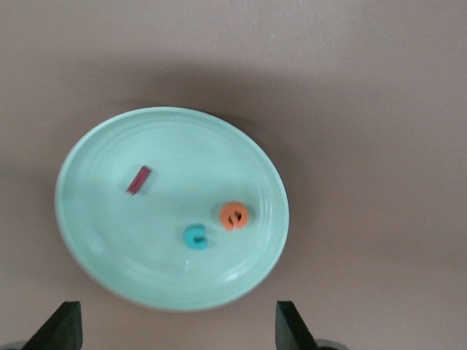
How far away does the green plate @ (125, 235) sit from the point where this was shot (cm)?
about 32 cm

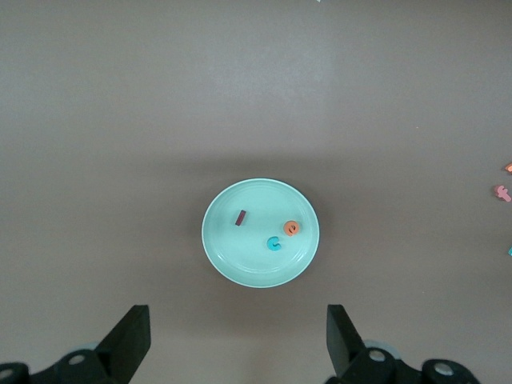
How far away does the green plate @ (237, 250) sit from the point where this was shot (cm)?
about 55 cm

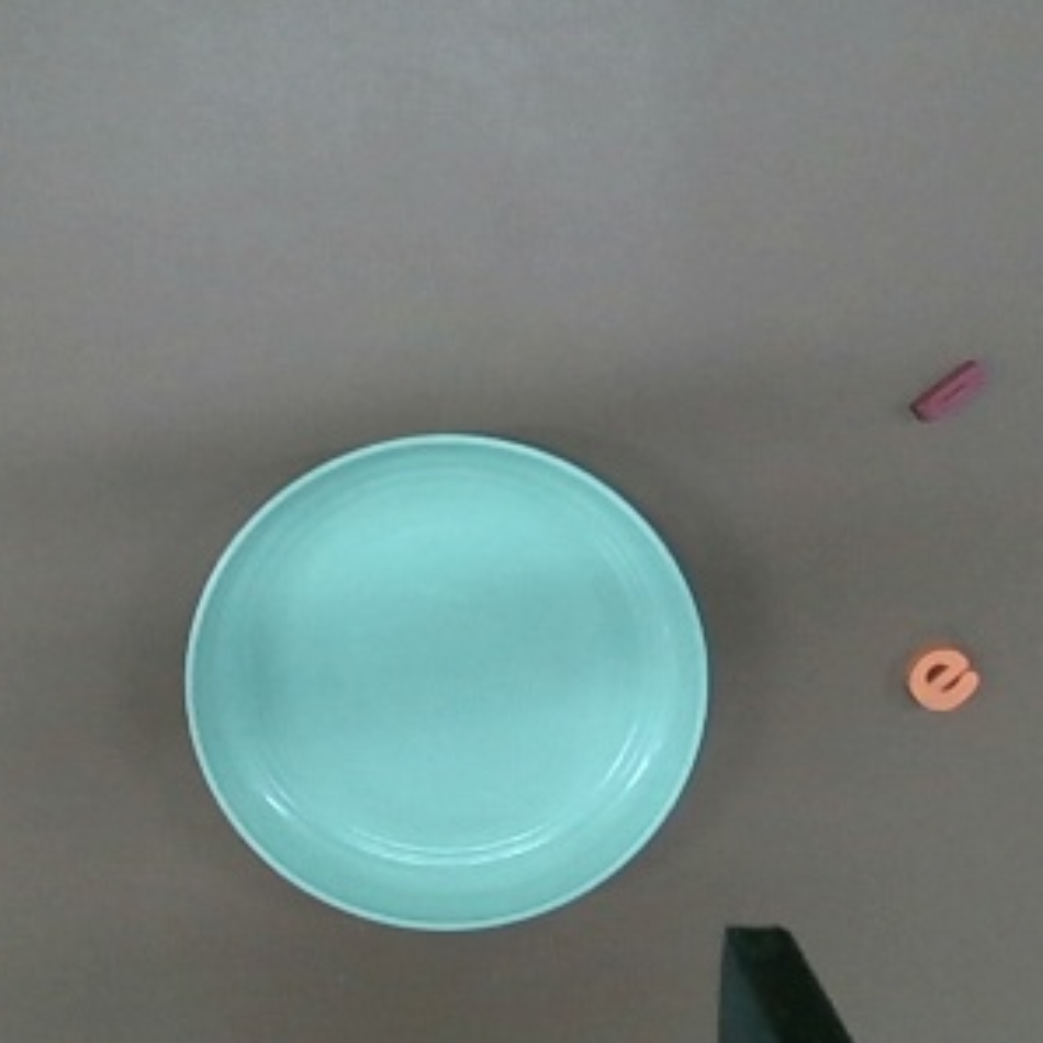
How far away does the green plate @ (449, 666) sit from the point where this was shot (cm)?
about 53 cm

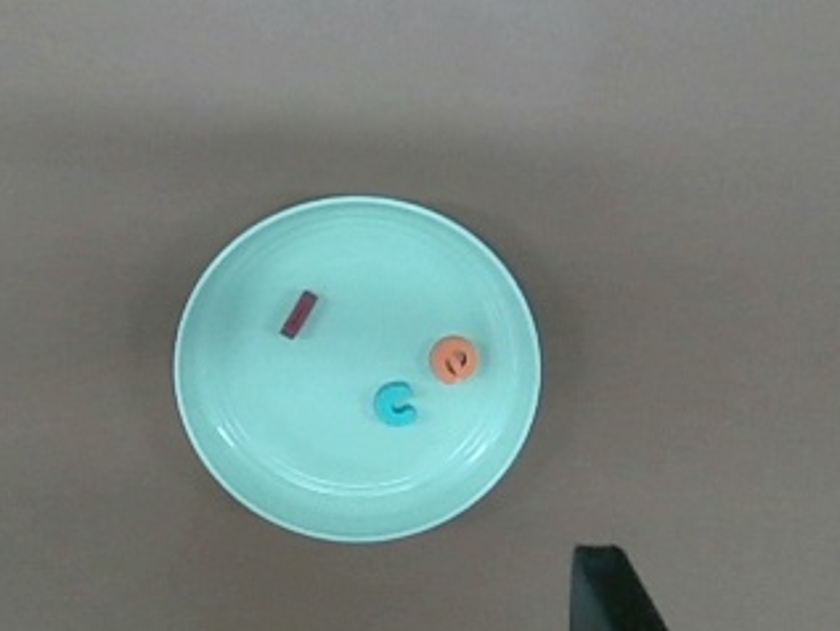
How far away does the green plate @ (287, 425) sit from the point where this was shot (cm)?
about 58 cm

